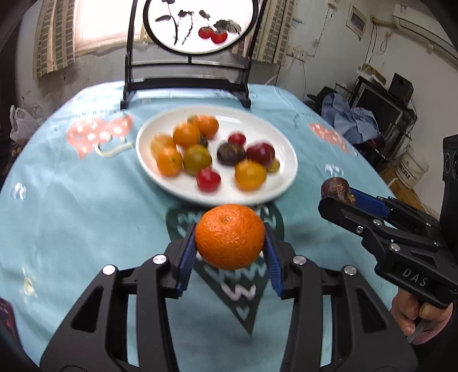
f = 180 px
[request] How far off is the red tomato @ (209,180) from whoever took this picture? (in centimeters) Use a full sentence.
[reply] The distance between the lens and the red tomato @ (209,180) is 21 centimeters.
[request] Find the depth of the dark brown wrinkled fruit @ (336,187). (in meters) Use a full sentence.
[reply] The dark brown wrinkled fruit @ (336,187) is at a depth of 0.12 meters.
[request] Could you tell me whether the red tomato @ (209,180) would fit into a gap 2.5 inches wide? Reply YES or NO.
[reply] YES
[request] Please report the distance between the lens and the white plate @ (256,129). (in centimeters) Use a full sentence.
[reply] The white plate @ (256,129) appears at a camera distance of 35 centimeters.
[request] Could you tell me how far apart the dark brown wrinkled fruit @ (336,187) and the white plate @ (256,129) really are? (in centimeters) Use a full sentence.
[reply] As the crow flies, the dark brown wrinkled fruit @ (336,187) to the white plate @ (256,129) is 25 centimeters.
